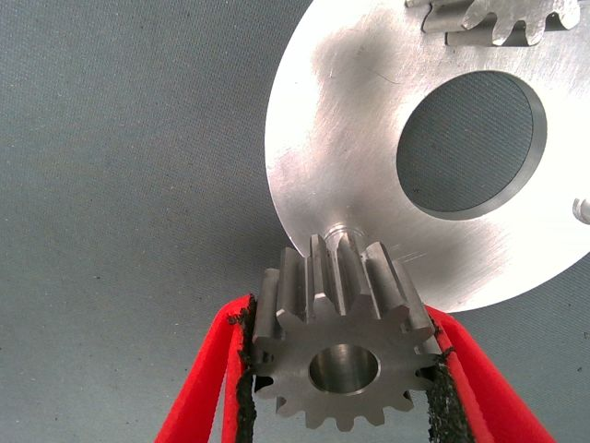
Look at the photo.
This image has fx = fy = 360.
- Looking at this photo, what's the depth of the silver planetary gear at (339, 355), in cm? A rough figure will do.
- 8cm
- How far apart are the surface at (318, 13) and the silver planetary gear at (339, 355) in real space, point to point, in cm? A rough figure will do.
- 9cm
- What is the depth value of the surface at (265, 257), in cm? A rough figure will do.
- 14cm
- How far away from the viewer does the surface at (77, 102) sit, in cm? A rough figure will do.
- 11cm
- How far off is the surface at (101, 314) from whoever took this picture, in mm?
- 147mm
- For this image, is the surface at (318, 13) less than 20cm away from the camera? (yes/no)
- yes
